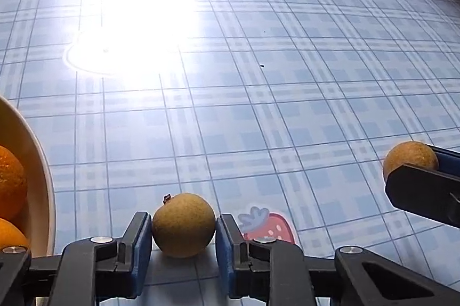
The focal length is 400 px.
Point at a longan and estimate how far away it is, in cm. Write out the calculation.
Position in the image: (183, 225)
Opposite edges: (184, 192), (184, 258)
Span in pixels = 258 − 192 = 66 px
Actual span ≈ 2.6 cm
Distance from the camera = focal length × actual span ÷ span in pixels = 400 × 2.6 ÷ 66 = 15.8 cm
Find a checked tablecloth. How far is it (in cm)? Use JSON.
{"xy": [243, 66], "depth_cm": 25.3}
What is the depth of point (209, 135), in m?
0.21
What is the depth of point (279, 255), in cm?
9.5
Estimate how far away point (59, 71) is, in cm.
23.6
